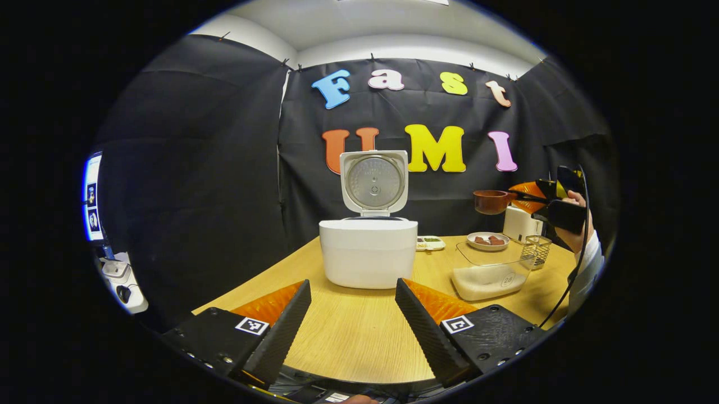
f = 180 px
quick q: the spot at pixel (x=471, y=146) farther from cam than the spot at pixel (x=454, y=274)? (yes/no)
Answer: Yes.
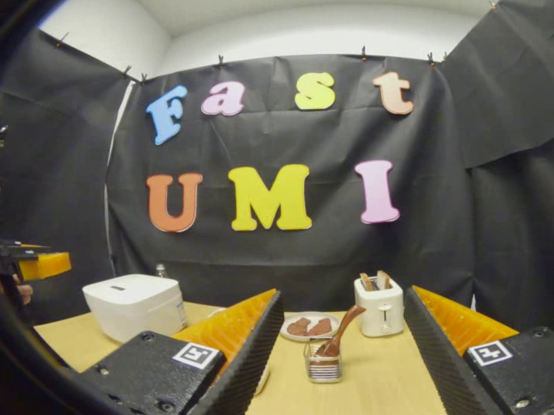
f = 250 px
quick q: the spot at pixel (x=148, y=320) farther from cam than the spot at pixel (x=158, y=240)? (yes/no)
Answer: No.
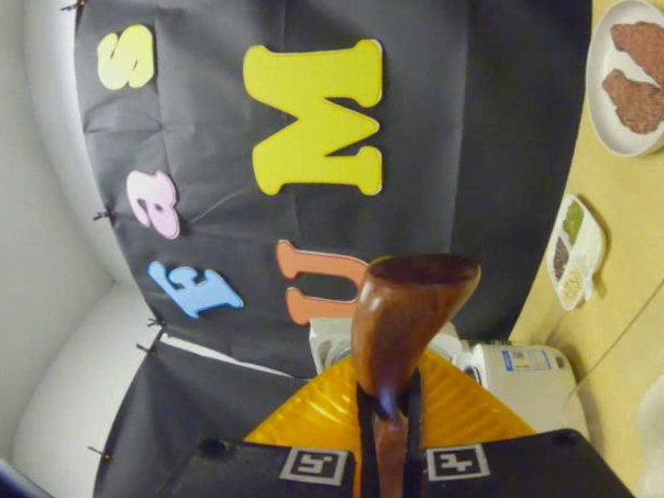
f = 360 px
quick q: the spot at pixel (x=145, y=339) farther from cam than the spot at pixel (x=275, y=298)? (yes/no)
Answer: Yes.
